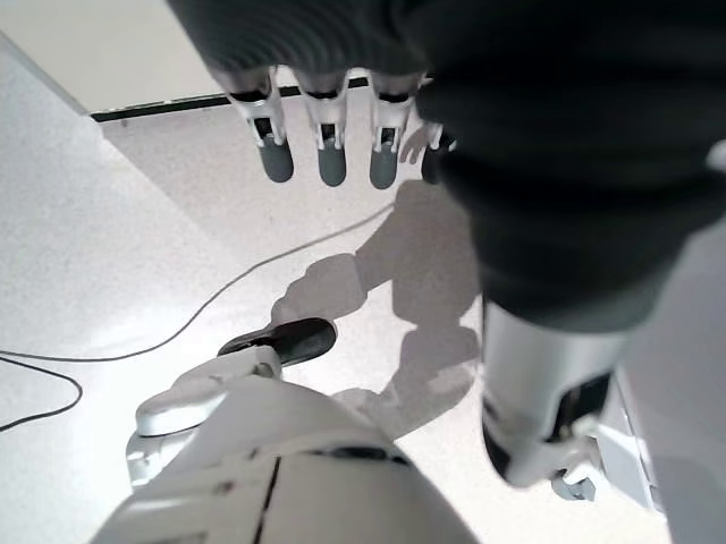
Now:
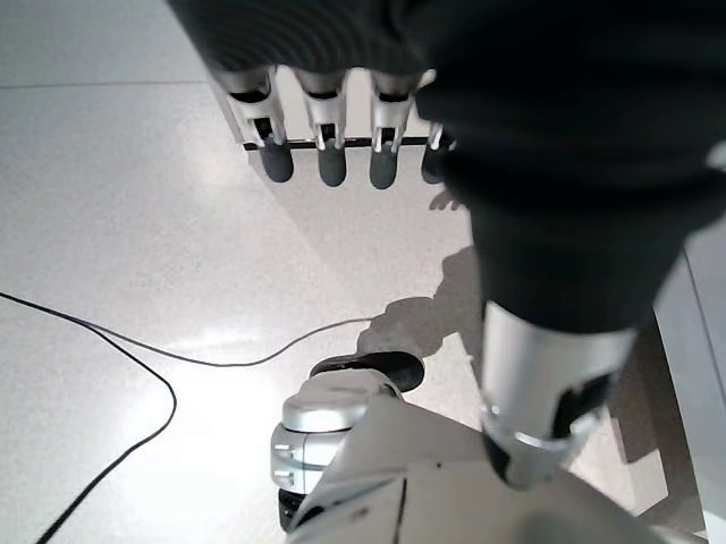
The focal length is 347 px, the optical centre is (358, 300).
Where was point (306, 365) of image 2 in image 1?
[213, 351]
